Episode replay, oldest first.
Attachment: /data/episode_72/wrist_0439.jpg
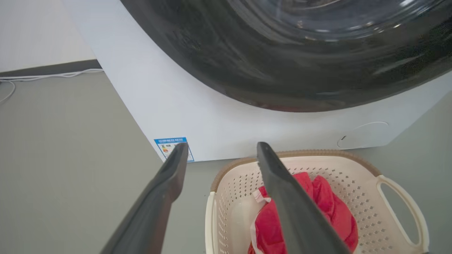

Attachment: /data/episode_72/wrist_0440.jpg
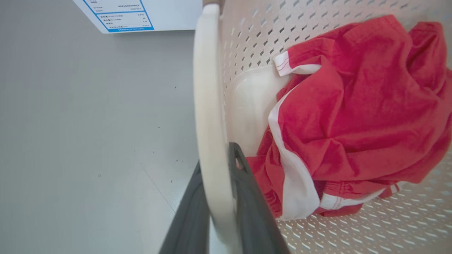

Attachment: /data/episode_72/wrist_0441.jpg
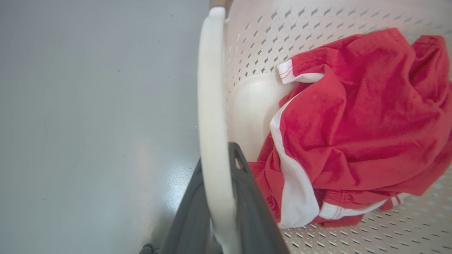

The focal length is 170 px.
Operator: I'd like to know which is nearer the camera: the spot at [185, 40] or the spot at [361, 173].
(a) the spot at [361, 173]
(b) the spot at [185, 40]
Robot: a
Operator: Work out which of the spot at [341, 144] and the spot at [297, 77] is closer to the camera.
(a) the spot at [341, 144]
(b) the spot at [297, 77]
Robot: a
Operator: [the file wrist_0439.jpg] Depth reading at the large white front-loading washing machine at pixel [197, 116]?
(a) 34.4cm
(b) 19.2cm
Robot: a
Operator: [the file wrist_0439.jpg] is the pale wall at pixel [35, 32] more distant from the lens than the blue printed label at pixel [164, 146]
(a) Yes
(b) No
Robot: a
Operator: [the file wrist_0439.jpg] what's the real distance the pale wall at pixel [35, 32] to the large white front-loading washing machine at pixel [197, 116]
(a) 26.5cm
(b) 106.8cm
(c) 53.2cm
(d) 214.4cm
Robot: b
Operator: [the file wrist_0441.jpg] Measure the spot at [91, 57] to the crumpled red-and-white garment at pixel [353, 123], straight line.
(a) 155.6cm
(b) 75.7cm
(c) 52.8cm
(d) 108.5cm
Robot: c
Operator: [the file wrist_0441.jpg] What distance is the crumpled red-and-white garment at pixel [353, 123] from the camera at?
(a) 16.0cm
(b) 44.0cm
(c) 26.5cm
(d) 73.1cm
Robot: a
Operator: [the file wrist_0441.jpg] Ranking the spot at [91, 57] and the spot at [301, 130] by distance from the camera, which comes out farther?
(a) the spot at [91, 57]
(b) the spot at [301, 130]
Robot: a
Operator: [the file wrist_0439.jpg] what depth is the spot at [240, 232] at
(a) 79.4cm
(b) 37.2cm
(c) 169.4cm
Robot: b
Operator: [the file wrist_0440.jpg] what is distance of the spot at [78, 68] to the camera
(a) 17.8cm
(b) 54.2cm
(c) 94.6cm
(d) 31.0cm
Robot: d
